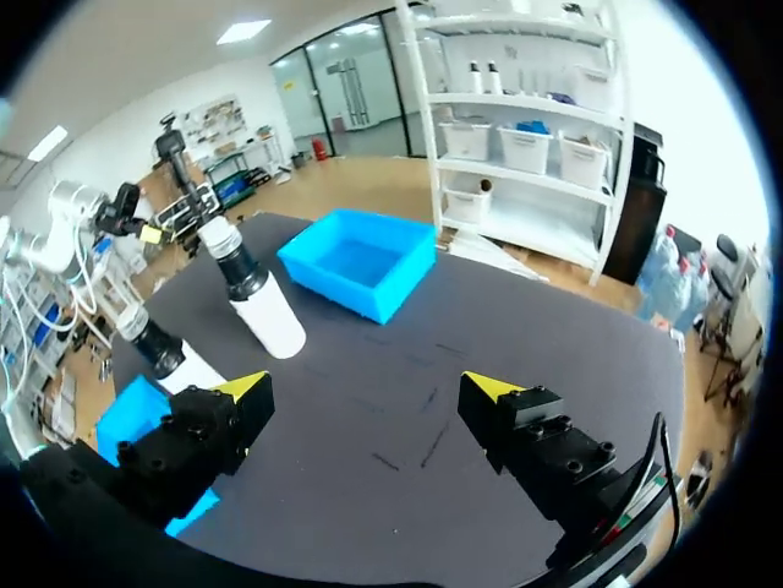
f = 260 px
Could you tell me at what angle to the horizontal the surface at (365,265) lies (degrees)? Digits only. 3
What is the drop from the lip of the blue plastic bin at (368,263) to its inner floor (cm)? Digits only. 6.9
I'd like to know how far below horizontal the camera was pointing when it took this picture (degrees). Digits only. 44
